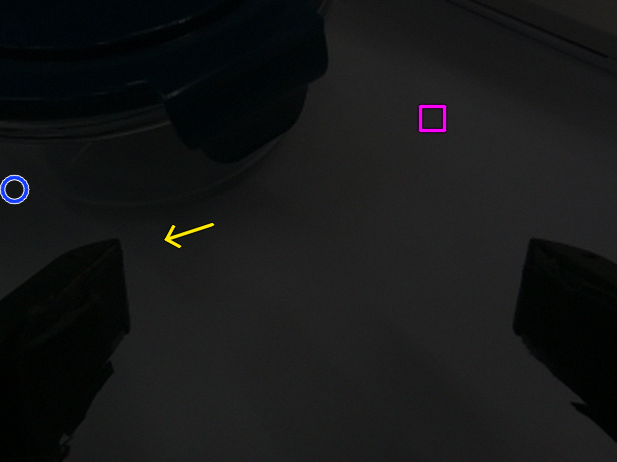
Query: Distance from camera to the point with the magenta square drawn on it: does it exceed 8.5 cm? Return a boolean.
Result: True
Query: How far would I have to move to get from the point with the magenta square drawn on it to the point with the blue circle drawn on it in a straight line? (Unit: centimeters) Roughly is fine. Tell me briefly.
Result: Around 18 cm, point to point.
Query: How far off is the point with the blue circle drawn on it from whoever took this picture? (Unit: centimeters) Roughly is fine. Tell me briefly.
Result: Its depth is about 16 cm.
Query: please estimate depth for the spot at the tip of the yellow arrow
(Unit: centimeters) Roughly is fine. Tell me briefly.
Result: I'd say 15 cm.
